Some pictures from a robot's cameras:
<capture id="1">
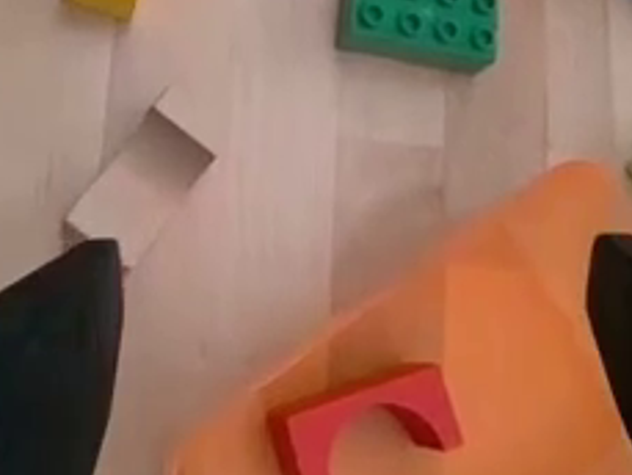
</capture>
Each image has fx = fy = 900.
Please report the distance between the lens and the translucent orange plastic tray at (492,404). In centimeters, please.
Approximately 37.0 cm
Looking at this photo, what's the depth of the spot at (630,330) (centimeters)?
Approximately 10.0 cm
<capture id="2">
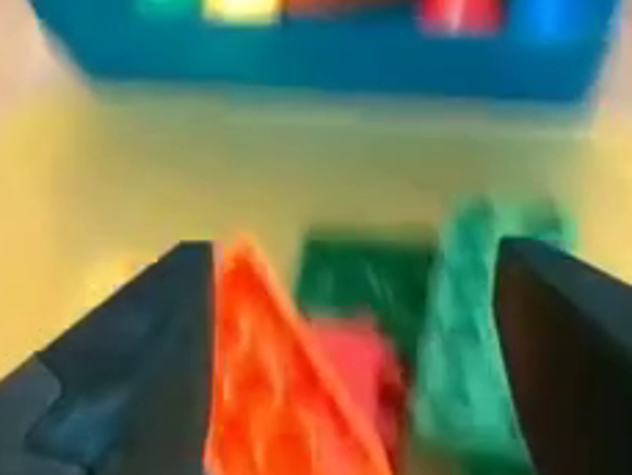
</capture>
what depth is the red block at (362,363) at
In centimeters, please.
Approximately 21.7 cm
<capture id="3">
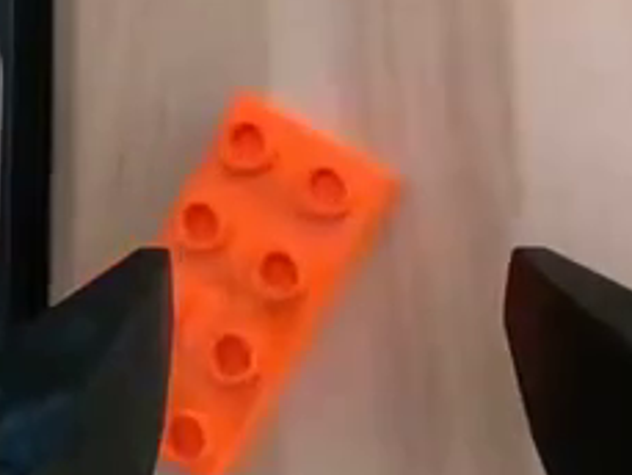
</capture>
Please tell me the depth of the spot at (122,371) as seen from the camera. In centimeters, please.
Approximately 7.9 cm
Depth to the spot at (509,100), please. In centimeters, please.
Approximately 16.8 cm
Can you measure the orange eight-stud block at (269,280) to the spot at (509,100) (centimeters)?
Approximately 5.6 cm
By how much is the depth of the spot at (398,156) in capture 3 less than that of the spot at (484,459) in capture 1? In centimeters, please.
19.3 cm
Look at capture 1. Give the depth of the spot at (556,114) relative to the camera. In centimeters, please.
Approximately 39.8 cm
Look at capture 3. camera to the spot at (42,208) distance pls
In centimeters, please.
Approximately 19.1 cm
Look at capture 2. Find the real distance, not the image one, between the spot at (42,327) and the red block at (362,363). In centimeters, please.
Approximately 10.8 cm
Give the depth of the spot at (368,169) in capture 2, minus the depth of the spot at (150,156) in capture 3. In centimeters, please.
7.3 cm
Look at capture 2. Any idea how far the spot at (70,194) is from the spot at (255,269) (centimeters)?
Approximately 8.6 cm
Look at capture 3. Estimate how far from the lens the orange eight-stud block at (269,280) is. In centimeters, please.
Approximately 15.9 cm
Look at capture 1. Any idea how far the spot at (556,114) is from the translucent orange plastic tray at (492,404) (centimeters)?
Approximately 12.8 cm
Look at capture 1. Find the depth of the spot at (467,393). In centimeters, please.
Approximately 36.8 cm
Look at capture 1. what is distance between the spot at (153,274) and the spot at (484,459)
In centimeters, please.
Approximately 14.9 cm
